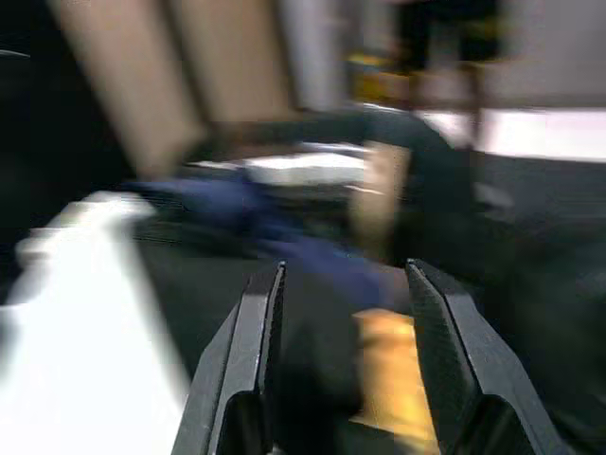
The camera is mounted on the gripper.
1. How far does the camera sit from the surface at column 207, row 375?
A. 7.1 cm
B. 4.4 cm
A
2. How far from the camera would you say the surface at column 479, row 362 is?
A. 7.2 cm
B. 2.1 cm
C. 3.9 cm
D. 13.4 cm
A
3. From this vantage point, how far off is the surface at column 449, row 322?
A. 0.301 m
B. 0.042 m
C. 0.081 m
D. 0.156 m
C
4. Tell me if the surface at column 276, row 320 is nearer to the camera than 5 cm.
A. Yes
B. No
B
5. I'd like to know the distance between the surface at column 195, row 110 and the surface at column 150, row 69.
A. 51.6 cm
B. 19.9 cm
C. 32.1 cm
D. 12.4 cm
D
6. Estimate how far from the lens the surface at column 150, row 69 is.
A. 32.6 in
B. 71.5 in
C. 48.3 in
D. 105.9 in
A
